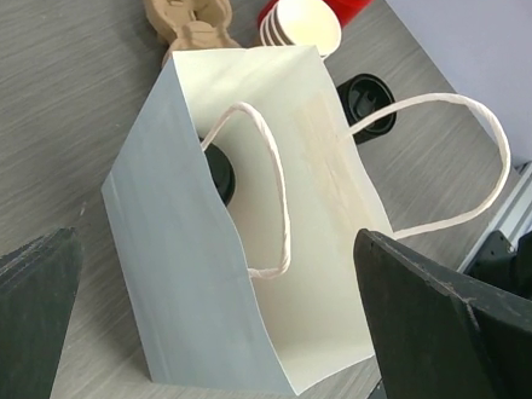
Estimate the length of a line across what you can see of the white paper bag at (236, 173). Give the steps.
Physical size ≈ 20.8 cm
Opposite edges: (204, 51), (296, 393)
Size in pixels = sqrt((296 - 204)^2 + (393 - 51)^2) = 354 px
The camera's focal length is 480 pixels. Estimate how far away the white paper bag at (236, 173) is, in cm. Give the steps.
Depth = focal length * physical size / size in pixels = 480 * 20.8 / 354 = 28.2 cm
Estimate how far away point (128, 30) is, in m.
0.604
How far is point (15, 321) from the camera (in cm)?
10.1
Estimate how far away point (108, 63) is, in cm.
57.4
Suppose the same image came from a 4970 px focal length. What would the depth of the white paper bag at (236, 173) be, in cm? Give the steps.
Depth = focal length * physical size / size in pixels = 4970 * 20.8 / 354 = 292.0 cm
